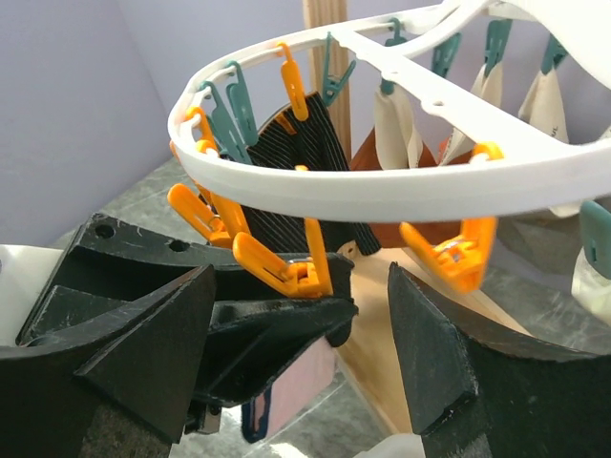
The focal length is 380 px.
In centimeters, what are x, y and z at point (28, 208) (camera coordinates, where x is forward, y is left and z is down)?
(78.7, 60.5, -3.9)

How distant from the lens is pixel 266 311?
159mm

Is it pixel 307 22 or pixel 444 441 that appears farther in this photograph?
pixel 307 22

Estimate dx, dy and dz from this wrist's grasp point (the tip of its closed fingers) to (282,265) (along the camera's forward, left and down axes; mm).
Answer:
(14, 8, -2)

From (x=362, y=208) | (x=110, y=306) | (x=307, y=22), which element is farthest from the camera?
(x=307, y=22)

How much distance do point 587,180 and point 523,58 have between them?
0.399m

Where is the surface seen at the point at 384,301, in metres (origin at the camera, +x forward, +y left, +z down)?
(0.628, -0.119, 0.124)

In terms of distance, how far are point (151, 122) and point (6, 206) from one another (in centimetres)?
37.3

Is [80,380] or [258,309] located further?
[258,309]

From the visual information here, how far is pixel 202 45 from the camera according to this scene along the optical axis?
73.6cm

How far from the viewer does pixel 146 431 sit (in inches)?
3.47

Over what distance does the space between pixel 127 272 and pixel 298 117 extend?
24.3cm

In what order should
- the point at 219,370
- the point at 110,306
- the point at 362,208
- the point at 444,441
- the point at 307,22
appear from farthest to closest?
the point at 307,22 > the point at 219,370 > the point at 110,306 > the point at 362,208 > the point at 444,441

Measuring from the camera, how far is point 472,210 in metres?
0.109

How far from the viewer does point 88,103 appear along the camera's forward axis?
0.820m

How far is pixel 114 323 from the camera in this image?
8.6 centimetres

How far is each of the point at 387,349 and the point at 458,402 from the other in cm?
52.1

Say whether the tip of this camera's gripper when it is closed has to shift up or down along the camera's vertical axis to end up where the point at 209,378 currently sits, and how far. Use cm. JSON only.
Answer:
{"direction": "down", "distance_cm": 5.2}

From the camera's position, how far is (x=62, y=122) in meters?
0.790

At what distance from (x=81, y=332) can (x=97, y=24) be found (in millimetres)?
932

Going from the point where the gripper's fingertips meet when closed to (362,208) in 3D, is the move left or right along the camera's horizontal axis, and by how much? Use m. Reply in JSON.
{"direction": "right", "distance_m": 0.020}

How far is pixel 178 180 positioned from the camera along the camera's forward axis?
943 mm

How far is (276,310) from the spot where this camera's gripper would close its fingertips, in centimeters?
2.2

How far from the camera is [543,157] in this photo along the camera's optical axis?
10.3 cm

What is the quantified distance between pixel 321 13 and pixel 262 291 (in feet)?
1.116

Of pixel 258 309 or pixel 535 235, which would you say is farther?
pixel 535 235

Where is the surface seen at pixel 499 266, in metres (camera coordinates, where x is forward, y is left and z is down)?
(0.655, -0.329, 0.070)
